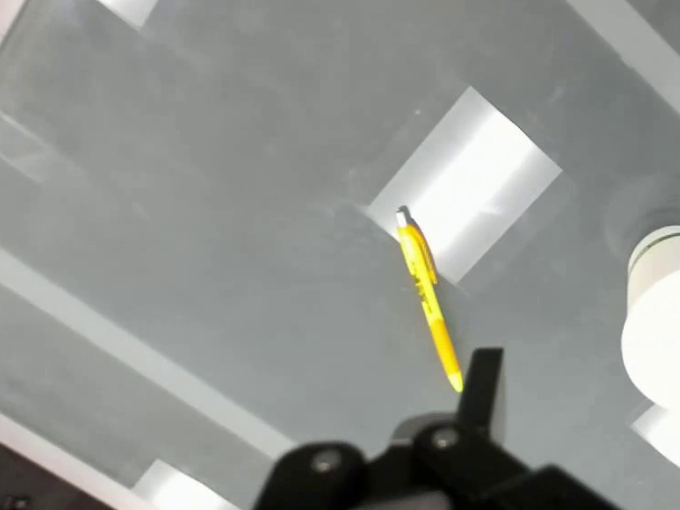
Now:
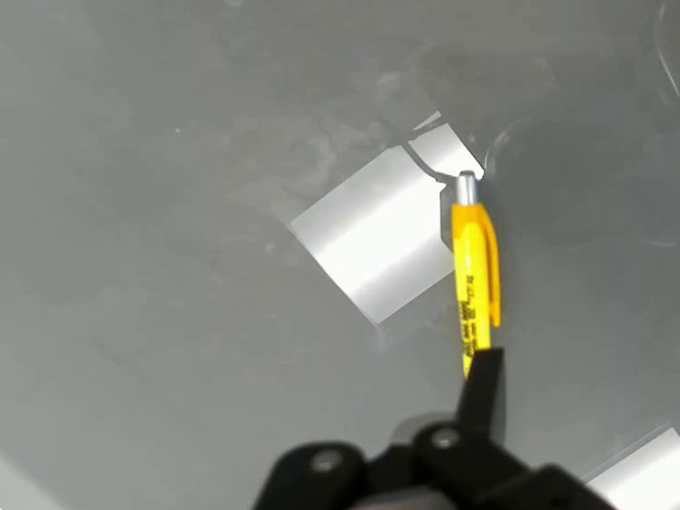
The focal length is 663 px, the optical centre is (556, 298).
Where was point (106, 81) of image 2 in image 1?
[221, 196]
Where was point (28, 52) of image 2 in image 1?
[185, 190]
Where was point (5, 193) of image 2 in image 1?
[189, 257]
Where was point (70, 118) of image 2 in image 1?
[210, 216]
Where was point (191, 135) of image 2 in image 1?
[264, 213]
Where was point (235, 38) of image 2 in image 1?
[274, 163]
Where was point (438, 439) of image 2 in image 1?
on the gripper
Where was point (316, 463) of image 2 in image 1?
on the gripper
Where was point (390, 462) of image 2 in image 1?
on the gripper
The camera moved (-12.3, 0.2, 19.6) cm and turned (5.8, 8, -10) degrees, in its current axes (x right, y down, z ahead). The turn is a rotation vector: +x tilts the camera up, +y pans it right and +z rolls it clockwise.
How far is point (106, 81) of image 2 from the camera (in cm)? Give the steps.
In image 1: (221, 196)
Lens distortion: small
Without the rotation = (221, 196) rotated by (-5.8, -8, 10) degrees = (121, 189)
Disparity in y = 189 - 81 = 108 px
Pixels from centre = 189 - 298 = -109 px
Depth = (focal length * move down - pixels from centre * move ahead) / disparity = (663 * 0.2 - (-109) * 19.6) / 108 = (132.6 - (-2136.4)) / 108 = 2269 / 108 = 21.0 cm
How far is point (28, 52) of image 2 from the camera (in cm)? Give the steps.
In image 1: (185, 190)
Lens distortion: small
Without the rotation = (185, 190) rotated by (-5.8, -8, 10) degrees = (82, 175)
Disparity in y = 175 - 52 = 123 px
Pixels from centre = 175 - 298 = -123 px
Depth = (focal length * move down - pixels from centre * move ahead) / disparity = (663 * 0.2 - (-123) * 19.6) / 123 = (132.6 - (-2410.8)) / 123 = 2543.4 / 123 = 20.7 cm
